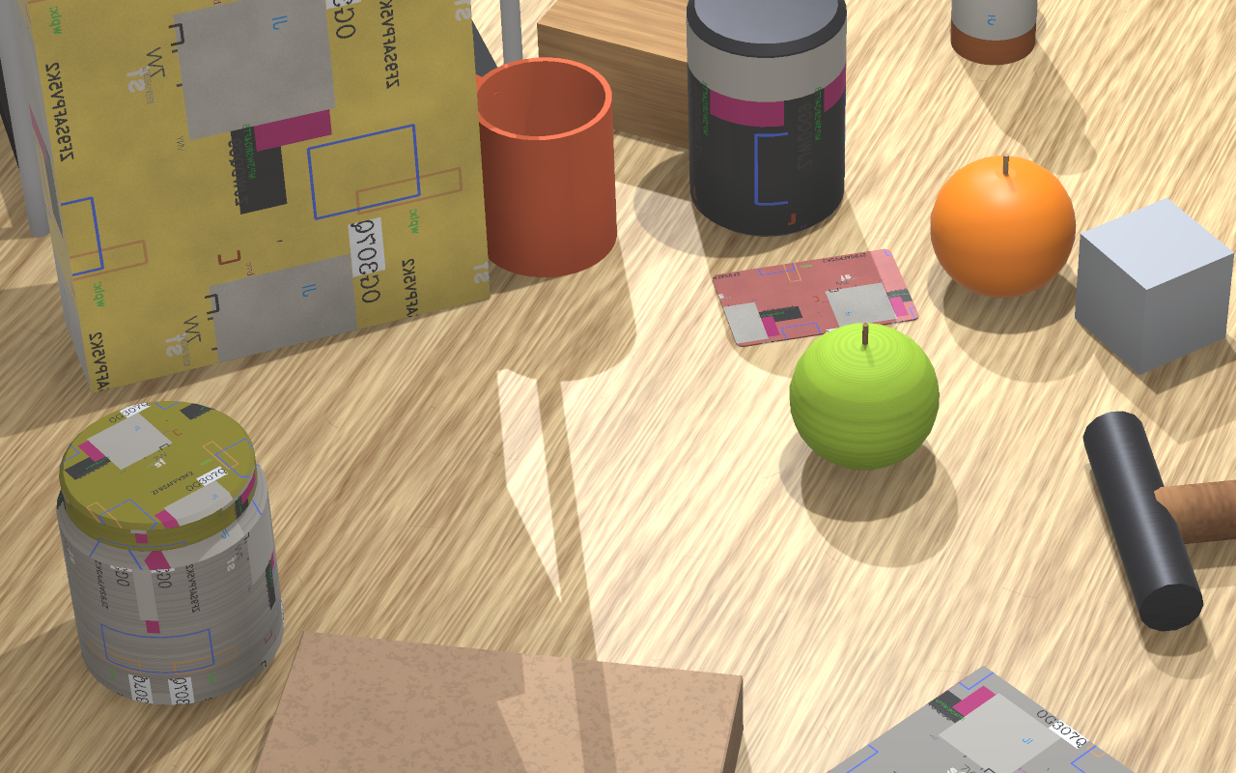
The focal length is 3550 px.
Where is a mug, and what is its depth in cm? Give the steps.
Location: (547, 166)
Opposite edges: (541, 57), (556, 276)
Size in pixels = √((556 - 541)² + (276 - 57)²) = 220 px
Real size ≈ 10.2 cm
Distance from the camera = focal length · real size / size in pixels = 3550 · 10.2 / 220 = 164.6 cm
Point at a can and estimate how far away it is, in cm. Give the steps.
Location: (767, 112)
Opposite edges: (688, 118), (845, 118)
Size in pixels = 845 - 688 = 157 px
Real size ≈ 7.3 cm
Distance from the camera = focal length · real size / size in pixels = 3550 · 7.3 / 157 = 165.1 cm
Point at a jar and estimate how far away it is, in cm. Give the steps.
Location: (170, 553)
Opposite edges: (146, 403), (195, 702)
Size in pixels = √((195 - 146)² + (702 - 403)²) = 303 px
Real size ≈ 12.3 cm
Distance from the camera = focal length · real size / size in pixels = 3550 · 12.3 / 303 = 144.1 cm
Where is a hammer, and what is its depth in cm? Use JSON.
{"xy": [1155, 519], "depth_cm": 148.0}
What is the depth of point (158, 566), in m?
1.40
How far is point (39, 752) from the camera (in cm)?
143.2
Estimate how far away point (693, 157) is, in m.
1.68
